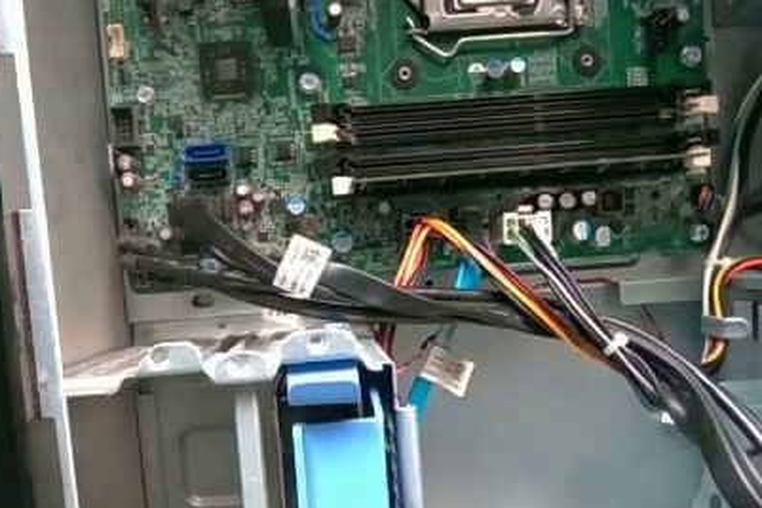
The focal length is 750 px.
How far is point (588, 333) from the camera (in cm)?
26.0
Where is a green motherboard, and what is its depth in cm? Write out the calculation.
Pixel: (204, 78)
Opposite edges: (107, 73), (705, 73)
Apparent span = 705 - 107 = 598 px
Actual span ~ 24.4 cm
Depth = focal length * actual span / apparent span = 750 * 24.4 / 598 = 30.6 cm
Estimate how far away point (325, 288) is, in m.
0.244
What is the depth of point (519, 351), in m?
0.334
